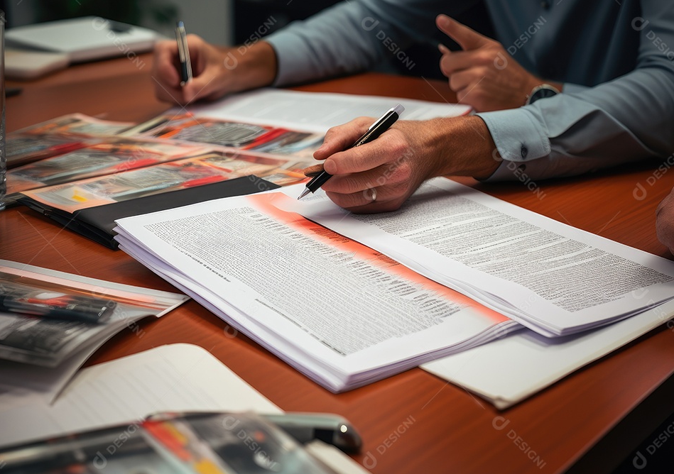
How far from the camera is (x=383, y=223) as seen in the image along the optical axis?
2.59ft

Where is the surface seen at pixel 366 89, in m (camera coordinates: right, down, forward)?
(0.06, -0.31, 1.45)

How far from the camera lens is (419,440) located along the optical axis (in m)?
0.48

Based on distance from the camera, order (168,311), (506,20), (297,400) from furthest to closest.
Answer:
1. (506,20)
2. (168,311)
3. (297,400)

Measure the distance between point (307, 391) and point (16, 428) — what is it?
20cm

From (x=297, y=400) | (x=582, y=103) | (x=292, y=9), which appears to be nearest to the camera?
(x=297, y=400)

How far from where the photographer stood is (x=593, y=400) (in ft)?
1.71

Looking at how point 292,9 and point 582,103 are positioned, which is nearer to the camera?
point 582,103

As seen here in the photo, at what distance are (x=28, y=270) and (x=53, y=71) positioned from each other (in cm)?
100

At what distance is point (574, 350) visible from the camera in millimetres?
575

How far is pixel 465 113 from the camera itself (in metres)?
1.20

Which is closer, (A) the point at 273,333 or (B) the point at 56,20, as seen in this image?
(A) the point at 273,333

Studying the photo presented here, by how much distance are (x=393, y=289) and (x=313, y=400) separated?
164mm

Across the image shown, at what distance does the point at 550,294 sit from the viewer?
636 millimetres

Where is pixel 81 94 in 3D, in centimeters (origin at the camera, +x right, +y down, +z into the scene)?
(-52, -29, 137)

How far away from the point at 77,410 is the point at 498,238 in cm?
47

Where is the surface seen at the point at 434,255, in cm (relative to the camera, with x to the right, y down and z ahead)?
(10, 2, 70)

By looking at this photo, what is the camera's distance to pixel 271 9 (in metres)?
3.52

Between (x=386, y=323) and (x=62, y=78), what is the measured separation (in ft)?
3.91

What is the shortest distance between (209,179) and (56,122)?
17.1 inches

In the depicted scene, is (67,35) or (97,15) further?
(97,15)

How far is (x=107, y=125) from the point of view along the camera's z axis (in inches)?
46.0

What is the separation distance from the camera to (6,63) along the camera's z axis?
1.46 meters
